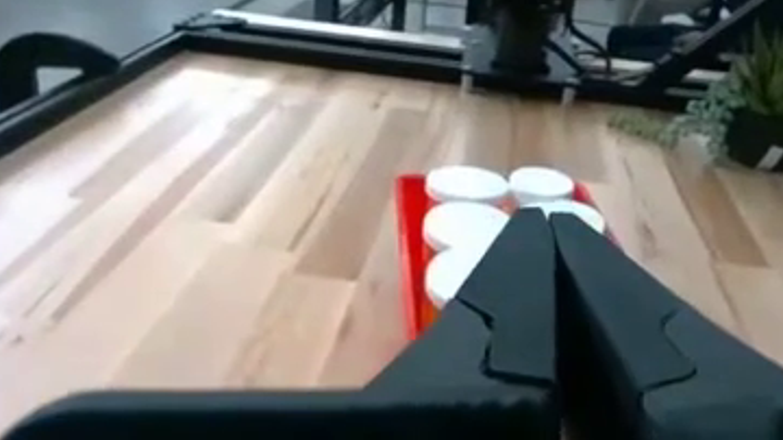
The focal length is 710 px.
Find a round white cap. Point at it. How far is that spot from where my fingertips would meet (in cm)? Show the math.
Where the fingertips would meet: pixel (554, 251), depth ≈ 11.0 cm
Round white cap: pixel (540, 186), depth ≈ 38.5 cm
Forward = object depth - fingertip depth = 38.5 - 11.0 = 27.5 cm
Right of the fingertips ≈ 1.8 cm
Down from the fingertips ≈ 1.2 cm
Distance = √(forward² + right² + down²) = √(27.5² + 1.8² + 1.2²) = 27.6 cm
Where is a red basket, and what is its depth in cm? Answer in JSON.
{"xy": [409, 190], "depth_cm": 40.3}
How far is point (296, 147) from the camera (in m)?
0.57
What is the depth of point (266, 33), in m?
0.82
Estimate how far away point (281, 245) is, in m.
0.44
